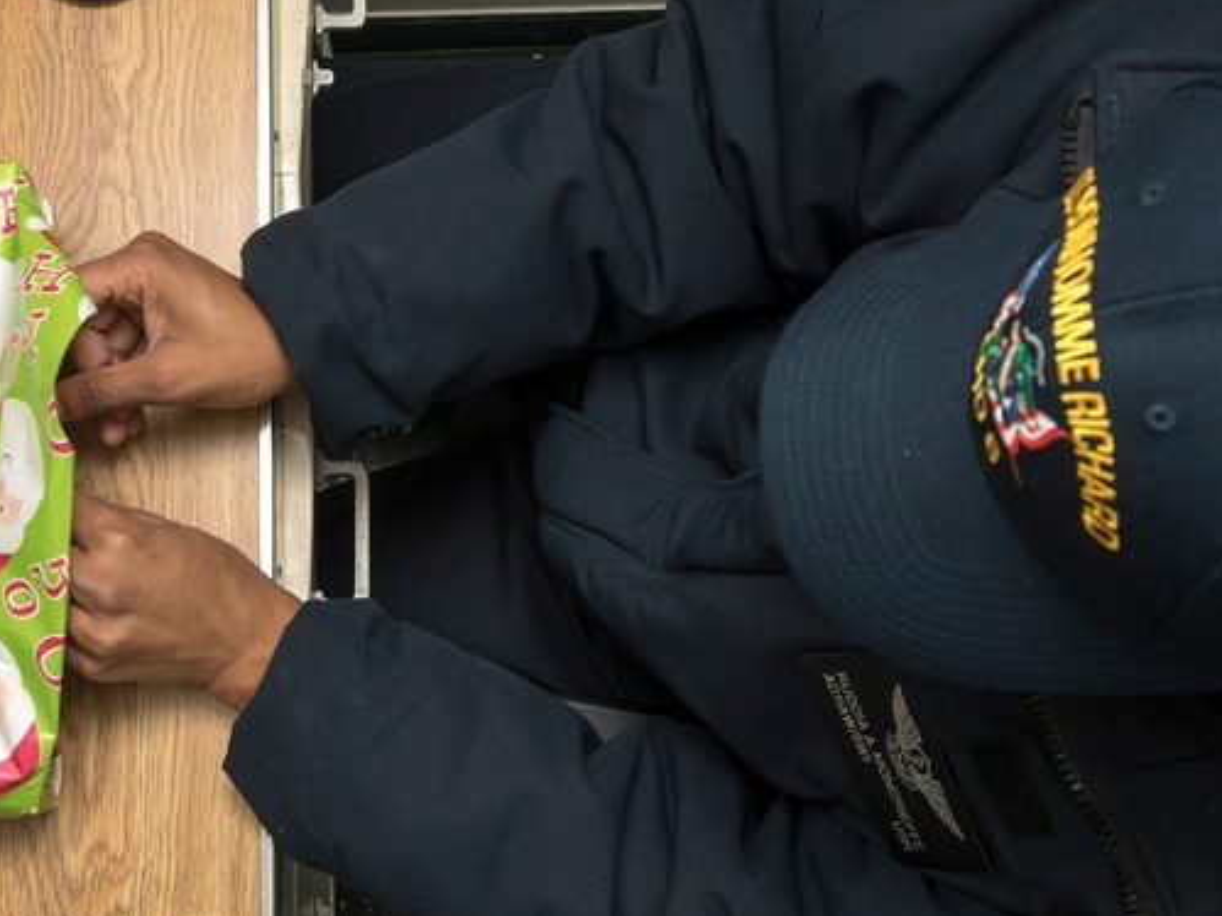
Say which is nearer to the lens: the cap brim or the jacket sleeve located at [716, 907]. The cap brim is nearer the lens.
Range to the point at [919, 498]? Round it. 66 centimeters.
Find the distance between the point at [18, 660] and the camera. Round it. Looks like 73 centimeters.
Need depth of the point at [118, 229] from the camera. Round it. I'd estimate 83 centimeters.
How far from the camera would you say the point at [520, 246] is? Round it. It's roughly 84 centimeters from the lens.
